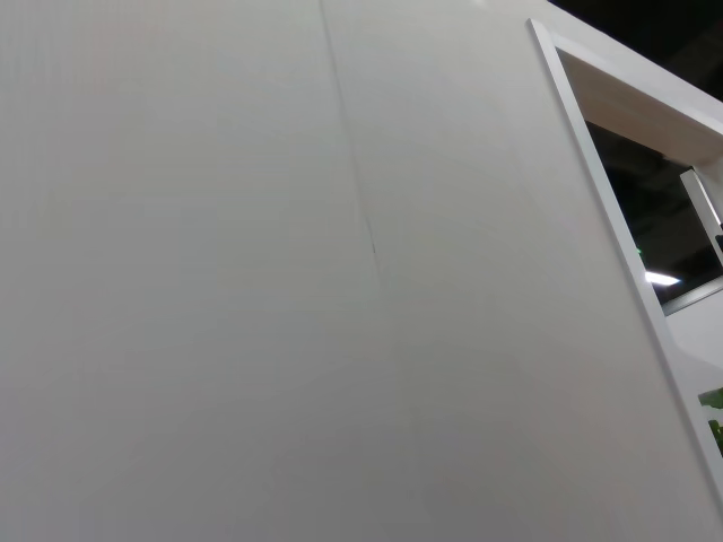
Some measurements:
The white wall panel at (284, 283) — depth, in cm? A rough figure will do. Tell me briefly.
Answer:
The white wall panel at (284, 283) is at a depth of 61 cm.
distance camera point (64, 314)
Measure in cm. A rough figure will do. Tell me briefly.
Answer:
The range from the camera to point (64, 314) is 49 cm.
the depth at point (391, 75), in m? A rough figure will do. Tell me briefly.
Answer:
The camera sees point (391, 75) at a depth of 0.83 m.
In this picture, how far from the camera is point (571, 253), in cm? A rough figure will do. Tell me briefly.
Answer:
The depth of point (571, 253) is 91 cm.
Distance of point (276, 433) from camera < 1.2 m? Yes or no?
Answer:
yes
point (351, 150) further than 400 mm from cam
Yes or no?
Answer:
yes
